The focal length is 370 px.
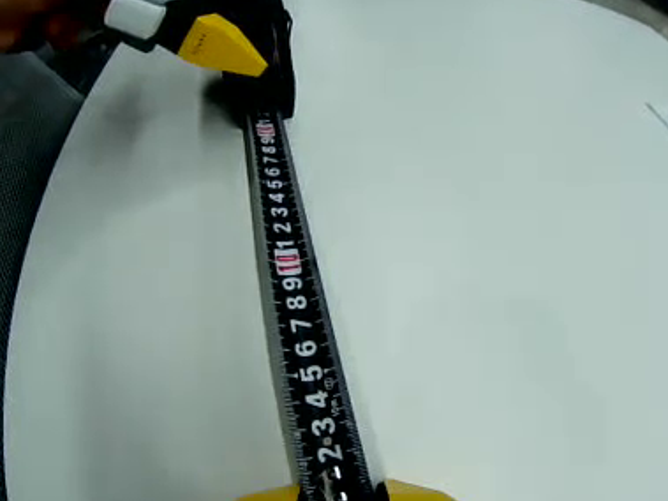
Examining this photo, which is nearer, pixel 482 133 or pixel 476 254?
pixel 476 254

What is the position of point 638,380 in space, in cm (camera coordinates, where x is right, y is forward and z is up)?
(14.9, 12.7, -5.6)

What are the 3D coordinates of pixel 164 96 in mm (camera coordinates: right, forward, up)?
(-142, 276, 136)

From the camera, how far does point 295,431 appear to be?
0.365 ft

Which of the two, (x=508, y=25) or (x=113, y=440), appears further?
(x=508, y=25)

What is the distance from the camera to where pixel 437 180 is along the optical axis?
0.197m

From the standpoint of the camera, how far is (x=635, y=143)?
0.763ft

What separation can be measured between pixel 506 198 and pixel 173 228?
0.596ft

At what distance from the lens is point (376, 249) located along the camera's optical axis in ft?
0.566

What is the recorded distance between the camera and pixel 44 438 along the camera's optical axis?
0.123 metres

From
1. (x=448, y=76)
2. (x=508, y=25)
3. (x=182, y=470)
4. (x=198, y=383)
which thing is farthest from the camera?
(x=508, y=25)

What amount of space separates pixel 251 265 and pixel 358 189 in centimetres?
6.9

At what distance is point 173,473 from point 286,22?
0.249 m

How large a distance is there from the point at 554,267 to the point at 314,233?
12.2cm

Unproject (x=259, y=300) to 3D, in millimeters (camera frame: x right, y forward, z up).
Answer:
(-33, 160, -22)

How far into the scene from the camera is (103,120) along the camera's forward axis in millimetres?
270

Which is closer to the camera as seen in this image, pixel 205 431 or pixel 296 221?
pixel 205 431

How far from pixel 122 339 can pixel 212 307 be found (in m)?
0.049

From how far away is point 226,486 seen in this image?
0.116m

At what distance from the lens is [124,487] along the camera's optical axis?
11.3 centimetres

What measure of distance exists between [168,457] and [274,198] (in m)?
0.127

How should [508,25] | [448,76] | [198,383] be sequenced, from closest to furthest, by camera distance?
1. [198,383]
2. [448,76]
3. [508,25]

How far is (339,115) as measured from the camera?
9.26 inches
